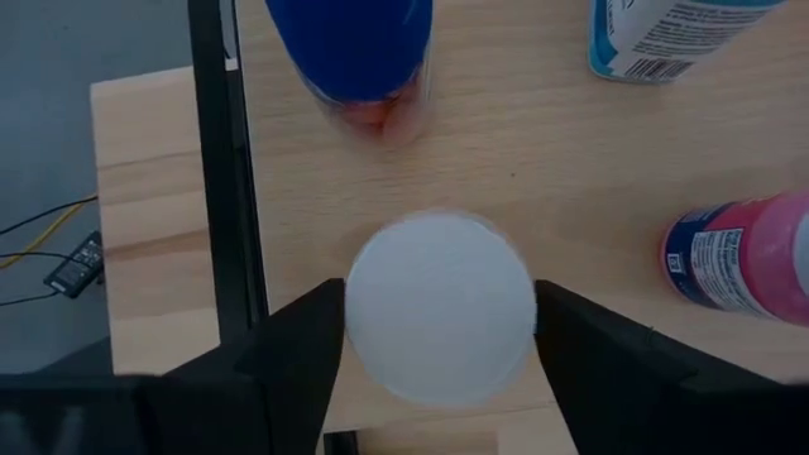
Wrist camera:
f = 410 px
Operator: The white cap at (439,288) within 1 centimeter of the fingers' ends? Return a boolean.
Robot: False
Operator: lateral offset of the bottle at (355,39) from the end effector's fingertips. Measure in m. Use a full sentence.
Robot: Measured sideways from the fingers, the position of the bottle at (355,39) is 0.021 meters to the left.
